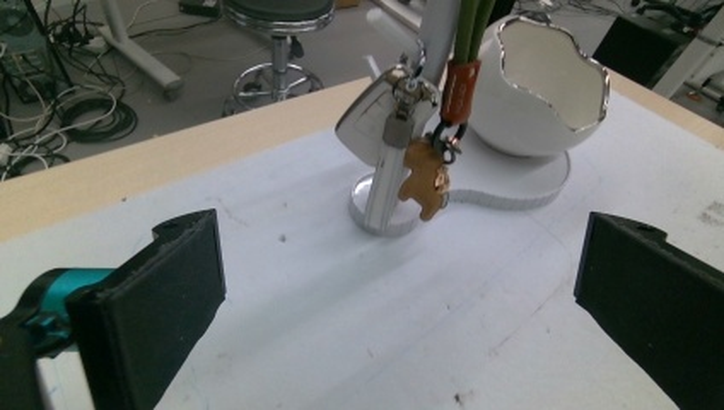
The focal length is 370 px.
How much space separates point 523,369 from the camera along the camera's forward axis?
23.2 cm

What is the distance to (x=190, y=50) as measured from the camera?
1.576m

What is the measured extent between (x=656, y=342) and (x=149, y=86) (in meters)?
1.630

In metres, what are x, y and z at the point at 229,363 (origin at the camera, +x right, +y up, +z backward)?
(-0.076, -0.090, -0.211)

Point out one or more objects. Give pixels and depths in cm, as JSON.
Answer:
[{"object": "pale car-key fob", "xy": [369, 123], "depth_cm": 22.7}, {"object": "brown bear-shaped charm", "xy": [424, 180], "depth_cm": 24.6}]

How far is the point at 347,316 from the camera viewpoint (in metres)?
0.239

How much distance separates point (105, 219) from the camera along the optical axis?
26.1 centimetres

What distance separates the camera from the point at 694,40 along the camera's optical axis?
1513 mm

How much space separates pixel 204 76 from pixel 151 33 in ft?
1.402

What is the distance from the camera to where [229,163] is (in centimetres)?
31.4

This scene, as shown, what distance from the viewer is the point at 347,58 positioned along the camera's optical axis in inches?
70.07

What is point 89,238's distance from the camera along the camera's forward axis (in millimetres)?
250

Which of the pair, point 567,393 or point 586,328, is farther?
point 586,328

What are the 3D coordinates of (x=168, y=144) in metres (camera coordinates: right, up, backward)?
(-0.181, 0.057, -0.344)

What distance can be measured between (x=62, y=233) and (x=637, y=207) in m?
0.483

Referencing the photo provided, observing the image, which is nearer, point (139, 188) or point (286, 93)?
point (139, 188)

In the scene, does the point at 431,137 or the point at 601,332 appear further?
the point at 601,332

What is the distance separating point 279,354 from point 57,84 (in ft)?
4.886
